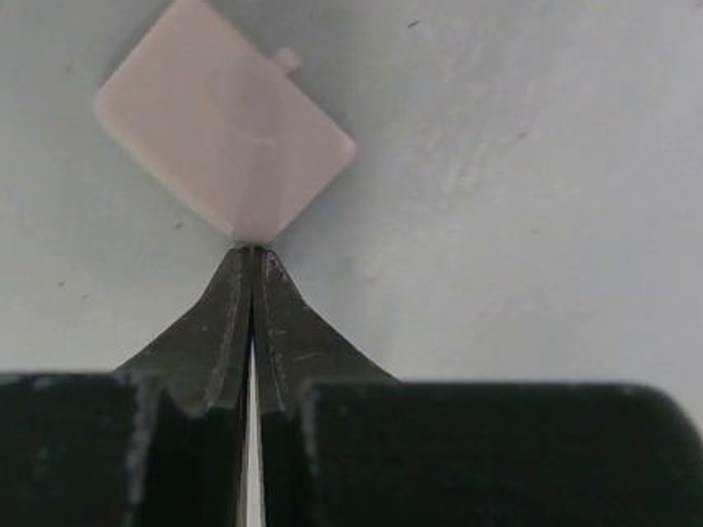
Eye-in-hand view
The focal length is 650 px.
the small white plastic cover at (211, 114) width estimate: 5 cm
